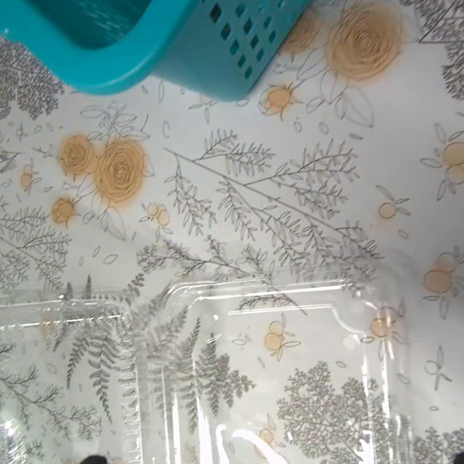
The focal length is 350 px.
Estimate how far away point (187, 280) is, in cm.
22.5
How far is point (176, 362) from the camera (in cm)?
22.7
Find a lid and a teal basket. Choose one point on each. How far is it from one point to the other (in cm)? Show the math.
Lid: at (275, 442), depth ≈ 20.5 cm
Teal basket: at (216, 44), depth ≈ 15.3 cm
Difference in the image plane ≈ 18.8 cm
Depth difference = 20.5 - 15.3 = 5.2 cm
Distance = sqrt(difference in the image plane^2 + depth difference^2) = sqrt(18.8^2 + 5.2^2) = 19.5 cm
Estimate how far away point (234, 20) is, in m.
0.153
